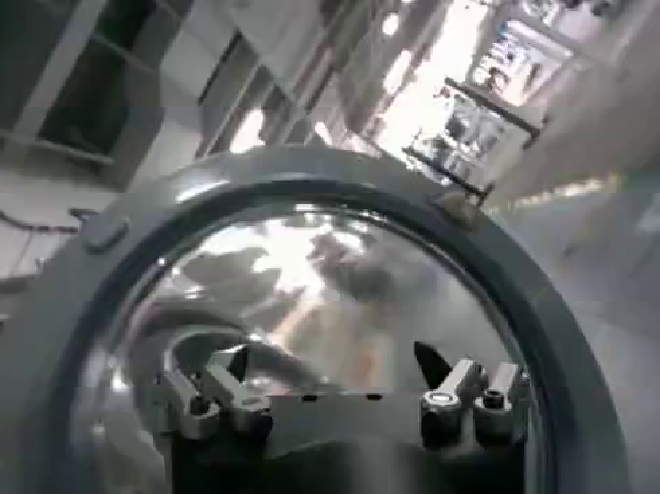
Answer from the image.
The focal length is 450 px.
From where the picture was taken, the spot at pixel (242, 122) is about 719 cm away.
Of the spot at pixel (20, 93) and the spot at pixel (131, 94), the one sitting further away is the spot at pixel (131, 94).
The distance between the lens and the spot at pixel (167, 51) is 495 cm.
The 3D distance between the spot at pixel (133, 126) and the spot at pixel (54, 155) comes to 92 cm.
